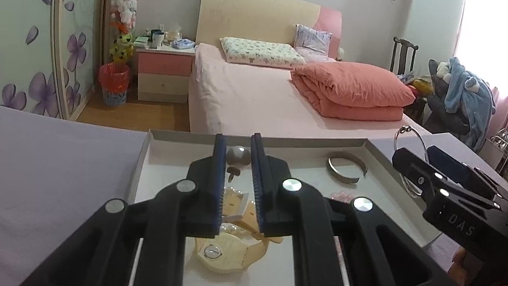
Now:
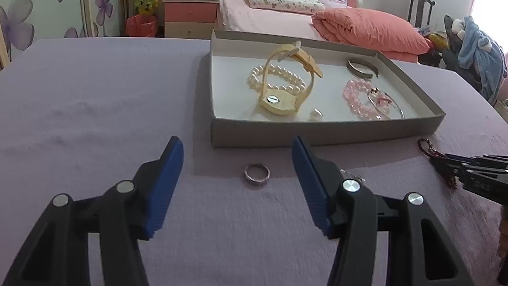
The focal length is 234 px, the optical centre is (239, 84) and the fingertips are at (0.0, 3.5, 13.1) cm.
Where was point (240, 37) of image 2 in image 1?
[182, 138]
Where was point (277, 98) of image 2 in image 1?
[219, 249]
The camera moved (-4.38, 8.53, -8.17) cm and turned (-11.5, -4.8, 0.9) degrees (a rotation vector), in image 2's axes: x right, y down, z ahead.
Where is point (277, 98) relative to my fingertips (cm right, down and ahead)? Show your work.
Match in image 1: (219, 249)
Lens distortion: too large to triangulate
Depth ~ 26.5 cm
Right of the camera = (x - centre x) * depth / focal length = (277 - 239) * 26.5 / 234 = 4.3 cm
Down from the camera = (y - centre y) * depth / focal length = (98 - 84) * 26.5 / 234 = 1.6 cm
Offset = (right, down, depth) - fingertips = (4.3, 1.6, 26.5) - (0.0, 3.5, 13.1) = (4.3, -1.9, 13.4) cm
Would the fingertips close on that exact spot? no
